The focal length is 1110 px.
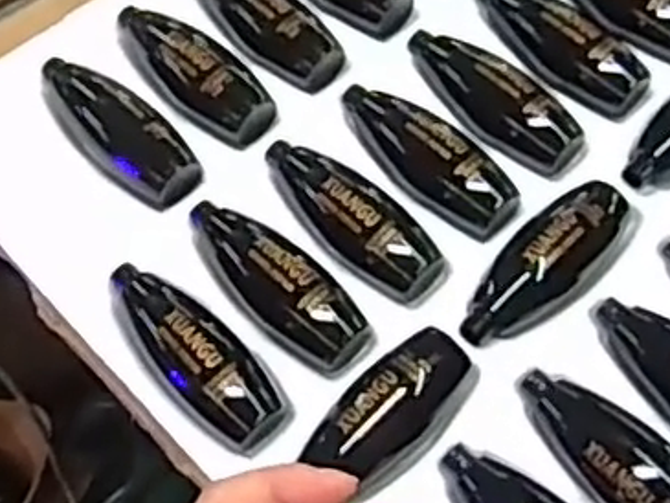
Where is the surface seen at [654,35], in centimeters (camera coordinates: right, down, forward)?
(17.6, -11.9, 61.7)

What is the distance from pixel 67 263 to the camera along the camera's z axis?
0.520 meters

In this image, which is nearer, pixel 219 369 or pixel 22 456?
pixel 219 369

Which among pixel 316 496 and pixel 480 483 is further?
pixel 480 483

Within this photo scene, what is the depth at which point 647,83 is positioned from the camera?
57.5 centimetres

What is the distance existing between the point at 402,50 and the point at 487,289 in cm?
14.5

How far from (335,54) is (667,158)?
0.174 m

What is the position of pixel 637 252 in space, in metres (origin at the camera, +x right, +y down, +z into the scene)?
(0.144, 0.000, 0.533)

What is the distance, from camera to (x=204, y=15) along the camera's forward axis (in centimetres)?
59.5

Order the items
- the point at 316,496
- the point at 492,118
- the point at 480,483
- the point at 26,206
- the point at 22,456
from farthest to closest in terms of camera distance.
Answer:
the point at 22,456
the point at 492,118
the point at 26,206
the point at 480,483
the point at 316,496

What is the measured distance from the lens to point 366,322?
0.506m

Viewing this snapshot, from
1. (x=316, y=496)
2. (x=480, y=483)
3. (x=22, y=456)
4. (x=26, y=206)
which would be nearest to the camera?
(x=316, y=496)

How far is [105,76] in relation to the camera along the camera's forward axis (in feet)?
1.870

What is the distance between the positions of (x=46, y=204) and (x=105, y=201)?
28 mm

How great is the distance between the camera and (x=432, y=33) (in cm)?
59.1

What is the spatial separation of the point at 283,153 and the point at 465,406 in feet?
0.506

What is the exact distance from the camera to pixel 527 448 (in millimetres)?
485

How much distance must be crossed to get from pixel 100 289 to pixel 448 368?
0.540 feet

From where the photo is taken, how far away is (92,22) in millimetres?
584

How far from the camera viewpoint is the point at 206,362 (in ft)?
1.576

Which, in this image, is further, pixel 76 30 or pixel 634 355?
pixel 76 30

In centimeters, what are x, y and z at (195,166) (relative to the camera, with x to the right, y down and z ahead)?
(-6.8, -4.2, 54.0)

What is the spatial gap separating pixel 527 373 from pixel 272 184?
0.153 m
